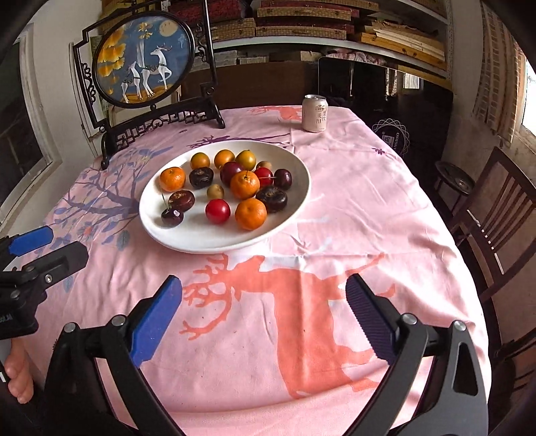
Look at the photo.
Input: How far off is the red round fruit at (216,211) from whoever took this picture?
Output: 25.0 cm.
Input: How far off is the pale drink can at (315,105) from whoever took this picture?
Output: 42.6 cm.
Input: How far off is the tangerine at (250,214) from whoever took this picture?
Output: 23.8 cm.
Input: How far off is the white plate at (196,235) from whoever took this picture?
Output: 25.3 cm.
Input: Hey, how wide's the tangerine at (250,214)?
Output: 3.8 cm.
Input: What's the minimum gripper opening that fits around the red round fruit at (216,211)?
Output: 3.2 cm.
